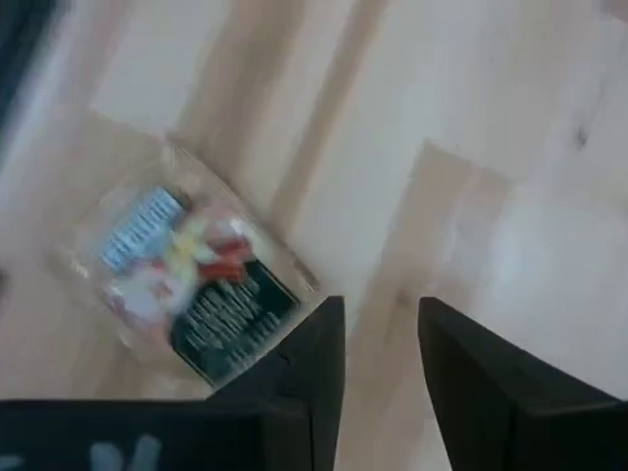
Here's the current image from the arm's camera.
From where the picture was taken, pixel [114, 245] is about 6 inches away.
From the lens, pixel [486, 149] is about 6 inches away.
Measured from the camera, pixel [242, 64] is 6 inches away.
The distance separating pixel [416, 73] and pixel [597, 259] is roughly 4 inches.
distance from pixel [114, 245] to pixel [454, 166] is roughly 5 inches
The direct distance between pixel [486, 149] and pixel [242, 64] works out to 4 inches.
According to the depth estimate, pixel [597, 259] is 6 inches from the camera.
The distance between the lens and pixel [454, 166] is 6 inches.
